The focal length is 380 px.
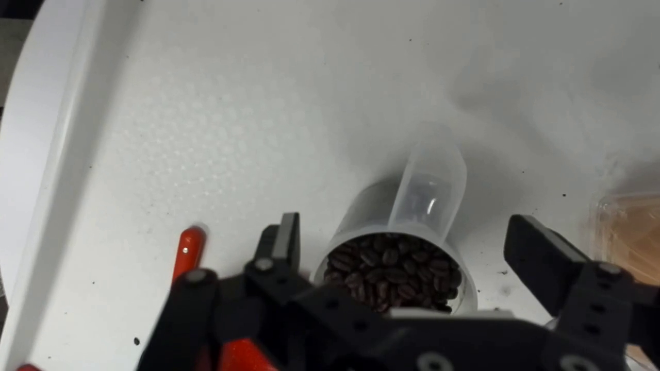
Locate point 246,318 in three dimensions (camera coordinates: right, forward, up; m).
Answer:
(-0.025, 0.115, -0.040)

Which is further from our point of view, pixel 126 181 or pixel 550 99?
pixel 126 181

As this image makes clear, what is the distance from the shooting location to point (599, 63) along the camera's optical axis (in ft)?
0.71

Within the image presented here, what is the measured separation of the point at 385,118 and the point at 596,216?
0.15 meters

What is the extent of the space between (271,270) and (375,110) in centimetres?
16.0

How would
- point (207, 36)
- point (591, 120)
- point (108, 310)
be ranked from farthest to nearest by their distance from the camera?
point (108, 310) → point (207, 36) → point (591, 120)

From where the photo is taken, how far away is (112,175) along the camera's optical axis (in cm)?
30.0

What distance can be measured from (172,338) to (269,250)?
45 mm

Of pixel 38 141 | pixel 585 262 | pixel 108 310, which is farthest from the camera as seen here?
pixel 108 310

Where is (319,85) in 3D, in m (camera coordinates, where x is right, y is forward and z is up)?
(-0.006, 0.248, 0.066)

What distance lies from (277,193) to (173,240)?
10.3cm

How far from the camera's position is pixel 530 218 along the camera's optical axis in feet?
0.50

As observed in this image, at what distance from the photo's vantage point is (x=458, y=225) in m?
0.26

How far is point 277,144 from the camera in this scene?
0.27 meters

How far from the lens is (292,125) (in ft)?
0.85

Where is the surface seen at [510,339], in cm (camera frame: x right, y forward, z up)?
(4.3, 9.0, -3.7)

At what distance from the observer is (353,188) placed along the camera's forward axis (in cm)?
26.7

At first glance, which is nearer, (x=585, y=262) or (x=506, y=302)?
(x=585, y=262)

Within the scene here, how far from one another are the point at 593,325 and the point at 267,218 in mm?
229

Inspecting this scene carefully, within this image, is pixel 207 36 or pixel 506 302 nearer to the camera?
pixel 207 36

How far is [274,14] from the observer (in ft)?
0.78

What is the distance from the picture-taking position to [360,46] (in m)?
0.23

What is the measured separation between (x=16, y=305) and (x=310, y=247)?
0.917 ft
